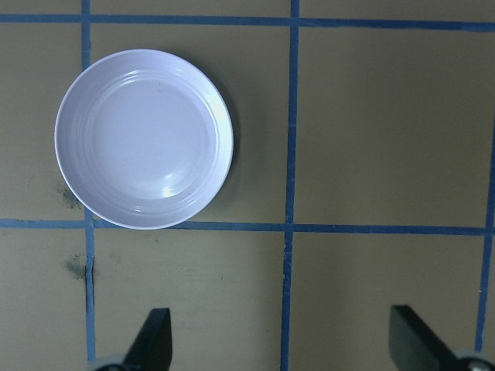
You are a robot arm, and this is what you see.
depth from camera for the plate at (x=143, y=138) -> 42.0 centimetres
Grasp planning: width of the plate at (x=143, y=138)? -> 19.8 centimetres
